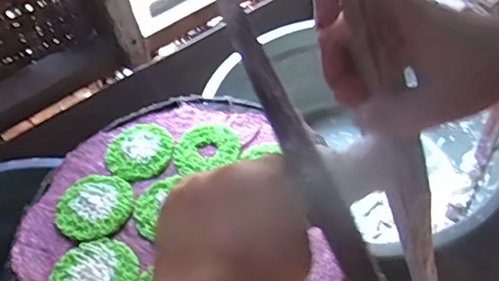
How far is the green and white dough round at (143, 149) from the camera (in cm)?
60.5
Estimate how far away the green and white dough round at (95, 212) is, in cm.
54.6
